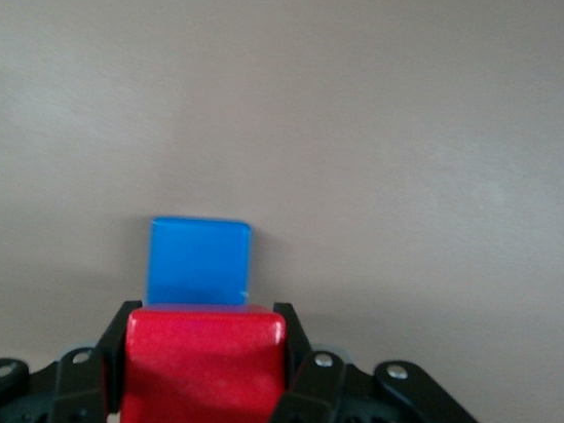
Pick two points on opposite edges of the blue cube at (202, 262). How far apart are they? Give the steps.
Real size ≈ 5.2 cm
Endpoints: (148, 260), (250, 264)
Size in the image = √((250 − 148)² + (264 − 260)²) = 102 px
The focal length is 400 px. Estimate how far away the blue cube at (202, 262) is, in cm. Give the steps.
Distance from the camera = focal length × real size / size in the image = 400 × 5.2 / 102 = 20.4 cm
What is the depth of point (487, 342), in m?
0.25
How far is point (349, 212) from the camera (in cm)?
25.1
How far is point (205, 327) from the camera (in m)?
0.13
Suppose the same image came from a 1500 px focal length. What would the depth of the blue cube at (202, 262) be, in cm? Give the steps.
Distance from the camera = focal length × real size / size in the image = 1500 × 5.2 / 102 = 76.5 cm
